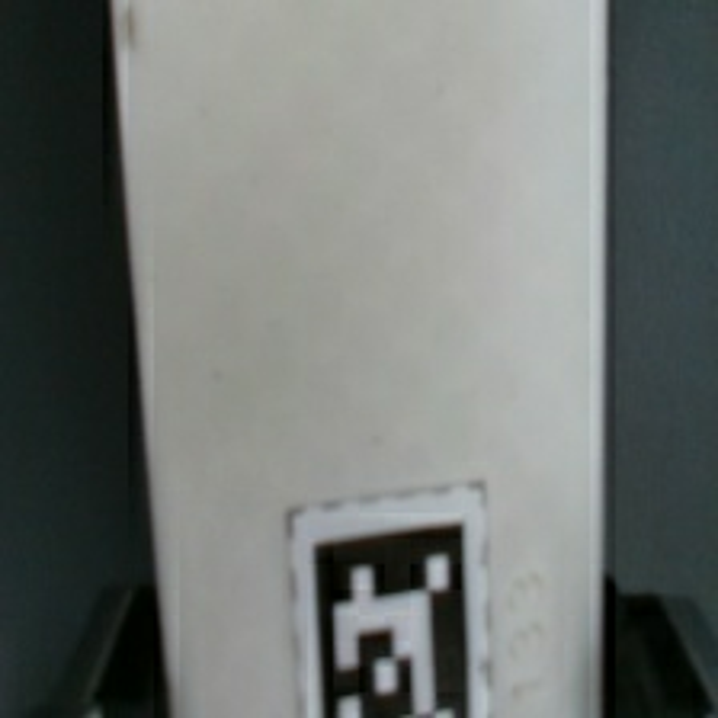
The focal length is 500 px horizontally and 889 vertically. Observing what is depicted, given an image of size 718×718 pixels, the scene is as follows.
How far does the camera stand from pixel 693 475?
0.10 m

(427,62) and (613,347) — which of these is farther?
(613,347)

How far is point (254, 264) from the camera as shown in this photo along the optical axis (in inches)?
2.48

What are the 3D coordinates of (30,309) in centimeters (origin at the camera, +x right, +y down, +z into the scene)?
(-5.8, -0.4, 8.8)

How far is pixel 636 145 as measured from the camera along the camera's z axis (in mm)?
96

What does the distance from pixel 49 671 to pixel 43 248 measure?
44mm

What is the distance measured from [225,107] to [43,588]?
6.6 centimetres

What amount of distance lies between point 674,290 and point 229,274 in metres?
0.09

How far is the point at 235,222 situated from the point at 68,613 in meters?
0.06

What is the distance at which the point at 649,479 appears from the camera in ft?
0.34

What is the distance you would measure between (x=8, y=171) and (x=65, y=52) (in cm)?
1.5

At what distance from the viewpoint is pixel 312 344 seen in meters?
0.06

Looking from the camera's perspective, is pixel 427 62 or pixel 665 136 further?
pixel 665 136

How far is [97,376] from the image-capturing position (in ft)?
0.30

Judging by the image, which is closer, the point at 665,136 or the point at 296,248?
the point at 296,248

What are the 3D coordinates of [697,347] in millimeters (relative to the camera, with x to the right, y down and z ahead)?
(67, -1, 102)

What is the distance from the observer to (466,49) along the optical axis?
0.06 m

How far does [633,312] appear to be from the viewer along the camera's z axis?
0.326 feet

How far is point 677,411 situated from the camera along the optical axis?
0.10 meters

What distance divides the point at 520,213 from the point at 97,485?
0.08 m

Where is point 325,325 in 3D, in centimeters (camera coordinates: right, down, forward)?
(-0.5, -0.2, 6.4)
